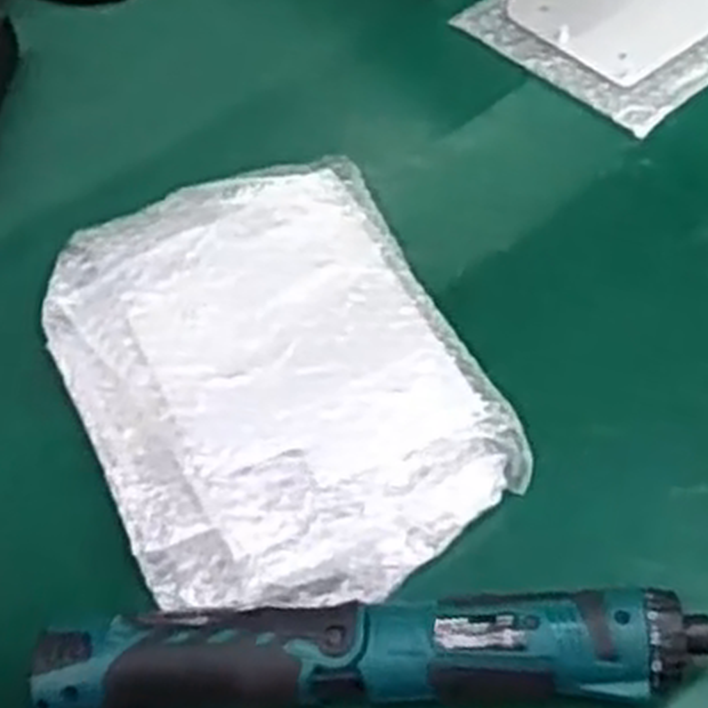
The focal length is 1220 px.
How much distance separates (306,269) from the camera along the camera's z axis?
0.606 m

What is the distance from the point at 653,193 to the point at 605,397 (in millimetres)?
146

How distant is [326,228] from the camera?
623mm

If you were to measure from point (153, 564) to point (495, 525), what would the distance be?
0.482 ft

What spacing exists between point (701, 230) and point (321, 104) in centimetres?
24.4

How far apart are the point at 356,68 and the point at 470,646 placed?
41.3 cm

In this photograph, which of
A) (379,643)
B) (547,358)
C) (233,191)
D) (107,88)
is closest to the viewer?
(379,643)

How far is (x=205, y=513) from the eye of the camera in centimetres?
52.6

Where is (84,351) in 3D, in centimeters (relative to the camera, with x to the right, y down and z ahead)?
(-12.7, -0.2, 59.0)

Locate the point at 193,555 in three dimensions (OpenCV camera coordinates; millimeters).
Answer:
(-67, 84, 518)

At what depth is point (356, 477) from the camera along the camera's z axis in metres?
0.527

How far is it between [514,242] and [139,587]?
0.879 feet

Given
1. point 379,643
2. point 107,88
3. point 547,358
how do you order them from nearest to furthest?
1. point 379,643
2. point 547,358
3. point 107,88

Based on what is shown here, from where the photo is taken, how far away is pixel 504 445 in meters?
0.540

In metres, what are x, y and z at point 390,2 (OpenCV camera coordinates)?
(0.024, -0.229, 0.788)

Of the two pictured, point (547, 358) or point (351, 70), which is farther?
point (351, 70)

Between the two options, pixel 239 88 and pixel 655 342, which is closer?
pixel 655 342

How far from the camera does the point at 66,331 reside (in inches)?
23.70

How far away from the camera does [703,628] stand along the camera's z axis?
46.4 cm

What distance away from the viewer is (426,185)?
67.7 centimetres

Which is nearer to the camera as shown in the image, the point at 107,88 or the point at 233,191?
the point at 233,191

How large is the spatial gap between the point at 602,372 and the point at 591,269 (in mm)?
69

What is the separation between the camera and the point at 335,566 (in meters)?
0.511
